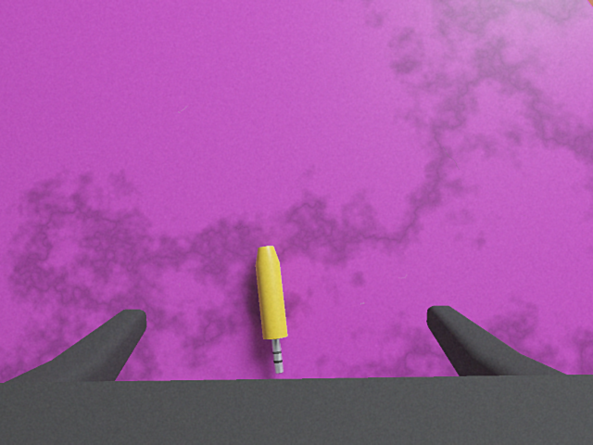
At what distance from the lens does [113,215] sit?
20.1 centimetres

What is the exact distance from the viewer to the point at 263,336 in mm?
185

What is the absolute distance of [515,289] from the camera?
7.44 inches

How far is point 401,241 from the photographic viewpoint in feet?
0.635

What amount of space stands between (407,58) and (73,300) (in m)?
0.176

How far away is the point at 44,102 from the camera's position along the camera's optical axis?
209 mm

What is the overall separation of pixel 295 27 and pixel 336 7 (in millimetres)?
20

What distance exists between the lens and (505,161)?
0.195 m

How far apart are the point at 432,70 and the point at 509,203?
2.54 inches

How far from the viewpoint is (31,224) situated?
20.3 cm

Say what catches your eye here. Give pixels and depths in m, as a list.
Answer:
- plug (271, 301): 0.184 m

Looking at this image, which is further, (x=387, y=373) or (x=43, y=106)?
(x=43, y=106)

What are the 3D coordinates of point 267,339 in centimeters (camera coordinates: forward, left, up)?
(19.2, 1.2, -4.8)

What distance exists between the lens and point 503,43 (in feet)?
0.660

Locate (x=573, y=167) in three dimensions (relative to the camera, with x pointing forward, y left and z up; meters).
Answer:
(0.193, -0.113, 0.023)

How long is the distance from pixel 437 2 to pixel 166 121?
0.424 feet
